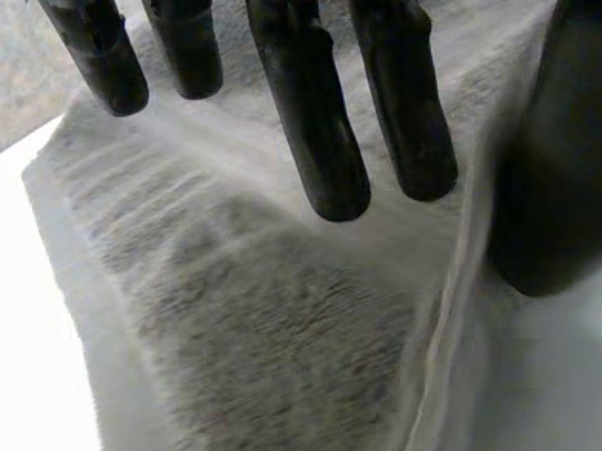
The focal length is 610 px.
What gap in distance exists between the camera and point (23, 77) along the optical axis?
2.091 ft

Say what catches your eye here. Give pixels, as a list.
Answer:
- towel (237, 357)

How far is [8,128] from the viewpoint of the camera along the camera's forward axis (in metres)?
0.645

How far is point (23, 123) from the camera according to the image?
2.128ft

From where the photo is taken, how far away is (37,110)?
25.58 inches
